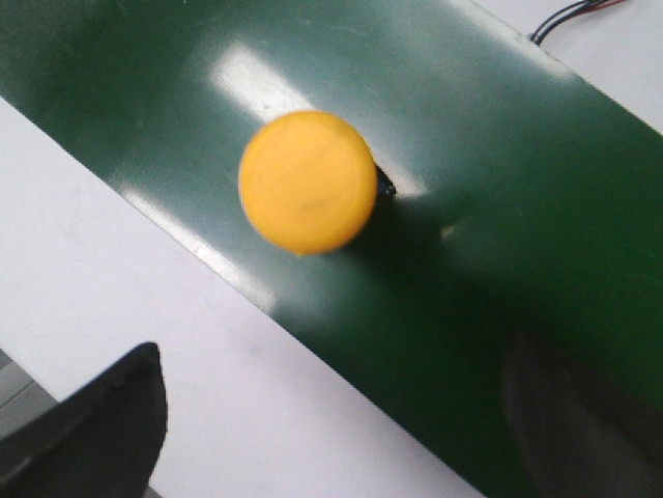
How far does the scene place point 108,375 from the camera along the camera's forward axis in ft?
0.309

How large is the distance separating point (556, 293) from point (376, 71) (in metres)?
0.111

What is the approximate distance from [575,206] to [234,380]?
0.201m

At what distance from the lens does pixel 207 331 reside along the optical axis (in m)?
0.296

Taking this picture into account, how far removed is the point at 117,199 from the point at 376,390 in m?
0.190

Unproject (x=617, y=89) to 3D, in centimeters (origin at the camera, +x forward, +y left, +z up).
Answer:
(25.4, -14.3, 7.3)

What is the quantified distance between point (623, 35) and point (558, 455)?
9.27 inches

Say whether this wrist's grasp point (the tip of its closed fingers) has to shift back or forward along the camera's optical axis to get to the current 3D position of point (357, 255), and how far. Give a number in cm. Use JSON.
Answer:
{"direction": "forward", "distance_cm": 9.2}

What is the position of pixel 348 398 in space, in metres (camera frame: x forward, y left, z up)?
(0.284, -0.011, -0.090)

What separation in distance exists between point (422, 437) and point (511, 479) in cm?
3.7

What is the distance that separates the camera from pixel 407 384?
0.207 meters

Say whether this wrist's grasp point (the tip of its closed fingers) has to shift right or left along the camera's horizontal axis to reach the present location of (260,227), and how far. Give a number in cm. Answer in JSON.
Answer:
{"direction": "left", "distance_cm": 1.9}

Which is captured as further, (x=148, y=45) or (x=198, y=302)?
(x=198, y=302)

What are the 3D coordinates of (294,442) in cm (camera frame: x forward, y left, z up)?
(29.0, 1.9, -11.6)

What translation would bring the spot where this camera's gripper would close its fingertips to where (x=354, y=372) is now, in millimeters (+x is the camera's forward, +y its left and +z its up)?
(94, -8, -24)

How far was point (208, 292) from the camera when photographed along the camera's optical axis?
0.294 meters

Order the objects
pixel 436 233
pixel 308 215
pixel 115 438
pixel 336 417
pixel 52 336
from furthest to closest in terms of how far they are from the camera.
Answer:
pixel 52 336
pixel 336 417
pixel 436 233
pixel 308 215
pixel 115 438

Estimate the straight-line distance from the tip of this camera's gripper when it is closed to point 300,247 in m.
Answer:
0.031

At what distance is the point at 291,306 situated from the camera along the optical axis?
0.214m

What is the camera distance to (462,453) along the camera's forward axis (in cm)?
20.5

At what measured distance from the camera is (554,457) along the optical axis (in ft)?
0.306

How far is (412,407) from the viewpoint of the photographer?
0.207 m

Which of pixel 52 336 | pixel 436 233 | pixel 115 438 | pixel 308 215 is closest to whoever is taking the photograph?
pixel 115 438

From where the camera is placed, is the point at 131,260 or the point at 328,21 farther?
the point at 131,260

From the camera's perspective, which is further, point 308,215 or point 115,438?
point 308,215

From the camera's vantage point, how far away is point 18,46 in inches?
9.03

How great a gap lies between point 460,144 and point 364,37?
0.188 feet
